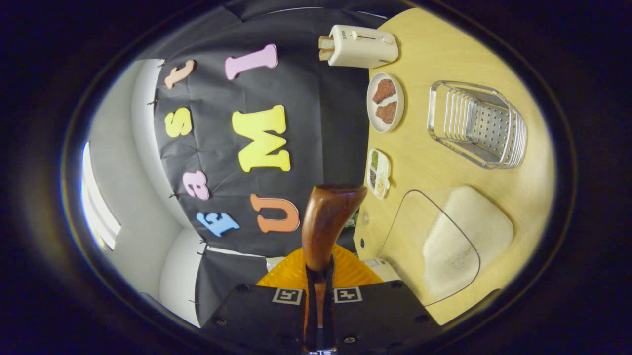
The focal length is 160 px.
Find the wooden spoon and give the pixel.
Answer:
(326, 222)

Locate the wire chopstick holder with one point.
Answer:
(476, 123)

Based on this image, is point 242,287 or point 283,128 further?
point 283,128

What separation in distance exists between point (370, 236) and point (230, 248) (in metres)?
1.07

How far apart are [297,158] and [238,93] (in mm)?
495

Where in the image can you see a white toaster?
(360, 46)

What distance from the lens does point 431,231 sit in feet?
0.82

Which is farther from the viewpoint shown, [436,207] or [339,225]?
[436,207]

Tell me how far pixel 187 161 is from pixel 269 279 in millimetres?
1137

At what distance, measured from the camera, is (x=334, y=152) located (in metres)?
0.73

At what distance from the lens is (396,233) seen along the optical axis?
0.41 m

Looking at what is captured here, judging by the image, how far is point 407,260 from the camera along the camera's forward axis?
0.33m

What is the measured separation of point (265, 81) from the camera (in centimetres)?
56.4

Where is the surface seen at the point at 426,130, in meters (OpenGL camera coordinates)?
(0.228, 0.118, -0.259)

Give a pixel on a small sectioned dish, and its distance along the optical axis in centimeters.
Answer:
[378,172], 52.0 centimeters

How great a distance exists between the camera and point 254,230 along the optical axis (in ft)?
3.19

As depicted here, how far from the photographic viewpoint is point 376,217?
578 millimetres

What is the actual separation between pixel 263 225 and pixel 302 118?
760mm

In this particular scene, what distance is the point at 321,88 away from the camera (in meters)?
0.58

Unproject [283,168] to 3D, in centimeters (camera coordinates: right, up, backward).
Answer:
(-17.4, 6.9, -80.1)

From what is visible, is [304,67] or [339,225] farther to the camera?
[304,67]
